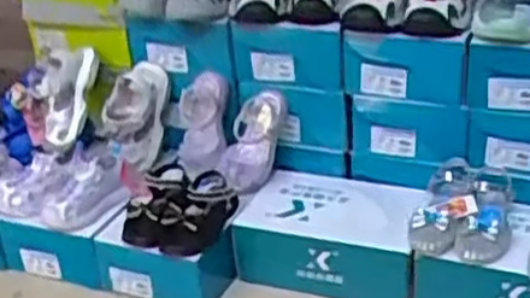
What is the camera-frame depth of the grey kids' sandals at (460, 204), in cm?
138.8
